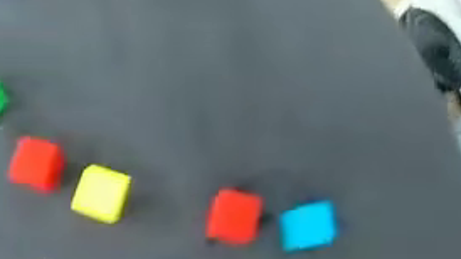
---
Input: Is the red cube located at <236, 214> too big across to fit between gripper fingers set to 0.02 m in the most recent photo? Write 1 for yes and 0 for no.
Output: 1
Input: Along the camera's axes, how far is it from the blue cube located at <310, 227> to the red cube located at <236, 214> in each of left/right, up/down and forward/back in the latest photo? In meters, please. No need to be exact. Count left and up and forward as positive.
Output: (+0.06, +0.01, +0.00)
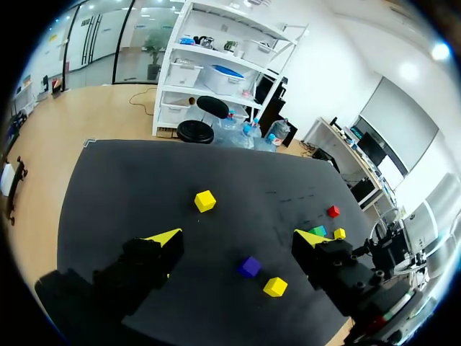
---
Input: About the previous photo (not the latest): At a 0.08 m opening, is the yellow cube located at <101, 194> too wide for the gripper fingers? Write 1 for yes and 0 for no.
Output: 0
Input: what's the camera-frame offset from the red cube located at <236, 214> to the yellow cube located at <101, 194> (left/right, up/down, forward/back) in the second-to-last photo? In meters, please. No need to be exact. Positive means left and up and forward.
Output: (+0.09, +0.02, -0.01)
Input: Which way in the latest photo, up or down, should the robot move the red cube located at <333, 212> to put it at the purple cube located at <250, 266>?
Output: down
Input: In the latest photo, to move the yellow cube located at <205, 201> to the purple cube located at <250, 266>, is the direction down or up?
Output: down
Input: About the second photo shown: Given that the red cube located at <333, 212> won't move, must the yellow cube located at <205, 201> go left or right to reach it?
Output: right
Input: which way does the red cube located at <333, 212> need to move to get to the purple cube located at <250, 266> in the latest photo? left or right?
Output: left
